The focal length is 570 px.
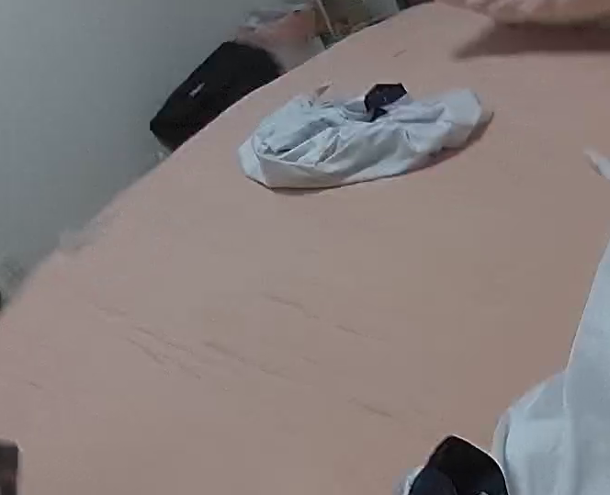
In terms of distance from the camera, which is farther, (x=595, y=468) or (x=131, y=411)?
(x=131, y=411)

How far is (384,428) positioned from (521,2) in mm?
620

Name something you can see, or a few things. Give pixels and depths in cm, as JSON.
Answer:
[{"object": "pink bed", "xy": [256, 346], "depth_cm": 42.3}]

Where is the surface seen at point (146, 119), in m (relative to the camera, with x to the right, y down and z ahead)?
(-0.659, -0.551, 2.243)

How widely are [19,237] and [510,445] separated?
218.1cm

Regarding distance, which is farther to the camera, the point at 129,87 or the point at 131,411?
the point at 129,87

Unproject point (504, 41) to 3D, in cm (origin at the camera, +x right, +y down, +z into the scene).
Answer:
(29.0, -34.2, 81.7)

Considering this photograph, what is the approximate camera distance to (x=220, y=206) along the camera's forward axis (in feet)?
2.32

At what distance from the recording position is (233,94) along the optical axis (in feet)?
6.85

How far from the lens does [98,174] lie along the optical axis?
7.157 ft

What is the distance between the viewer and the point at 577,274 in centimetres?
33.2

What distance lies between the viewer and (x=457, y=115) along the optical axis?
21.98 inches

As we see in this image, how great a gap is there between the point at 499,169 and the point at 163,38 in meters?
2.08

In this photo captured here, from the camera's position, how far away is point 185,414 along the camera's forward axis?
398mm

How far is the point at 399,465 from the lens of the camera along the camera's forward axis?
0.28 meters

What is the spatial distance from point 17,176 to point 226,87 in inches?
33.75

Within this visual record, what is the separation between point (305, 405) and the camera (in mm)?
347

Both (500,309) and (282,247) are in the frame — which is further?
(282,247)
